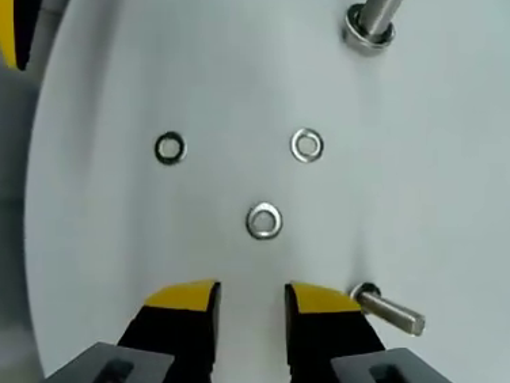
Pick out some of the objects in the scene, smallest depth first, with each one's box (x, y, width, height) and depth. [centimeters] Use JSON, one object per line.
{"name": "silver metal bolt", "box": [349, 282, 77, 55], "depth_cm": 13.0}
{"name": "silver metal washer", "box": [246, 202, 36, 38], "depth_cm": 15.2}
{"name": "silver metal washer", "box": [290, 128, 34, 35], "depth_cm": 16.2}
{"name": "silver metal washer", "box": [343, 4, 52, 52], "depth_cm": 16.7}

